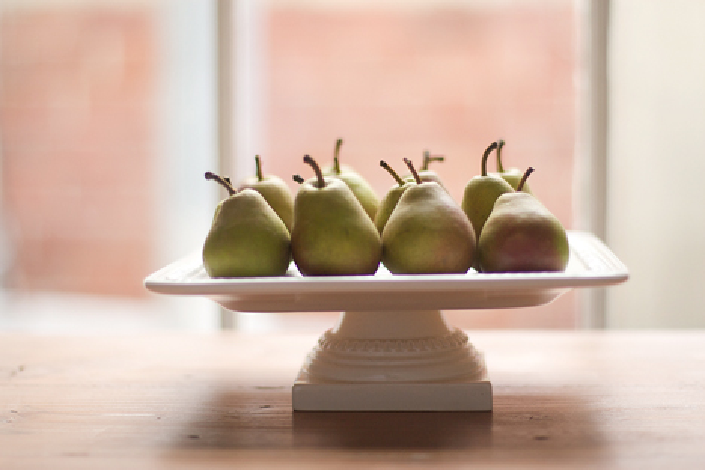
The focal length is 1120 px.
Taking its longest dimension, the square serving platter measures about 12.0 inches.
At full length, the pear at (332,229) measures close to 3.4 inches.
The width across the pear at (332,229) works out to 2.2 inches.
